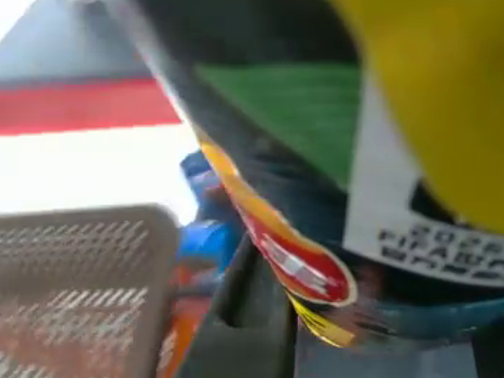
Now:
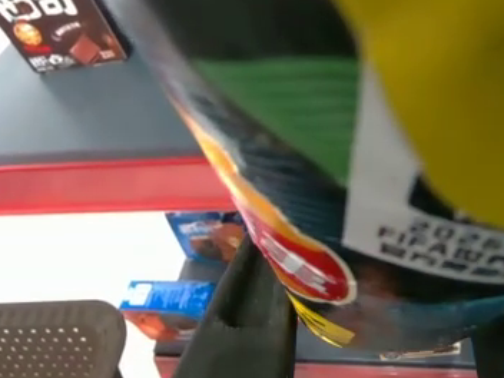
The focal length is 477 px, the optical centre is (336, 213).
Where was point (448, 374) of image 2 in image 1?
hidden
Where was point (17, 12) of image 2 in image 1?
out of view
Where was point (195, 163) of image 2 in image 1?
hidden
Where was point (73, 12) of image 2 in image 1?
out of view
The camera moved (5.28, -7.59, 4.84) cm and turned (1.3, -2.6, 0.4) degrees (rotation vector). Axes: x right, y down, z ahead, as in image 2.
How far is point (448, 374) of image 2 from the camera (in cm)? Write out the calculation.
In image 1: hidden, so can't triangulate
Estimated depth ≈ 59.6 cm
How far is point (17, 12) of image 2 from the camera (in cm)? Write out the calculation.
In image 1: out of view, so can't triangulate
Estimated depth ≈ 36.3 cm
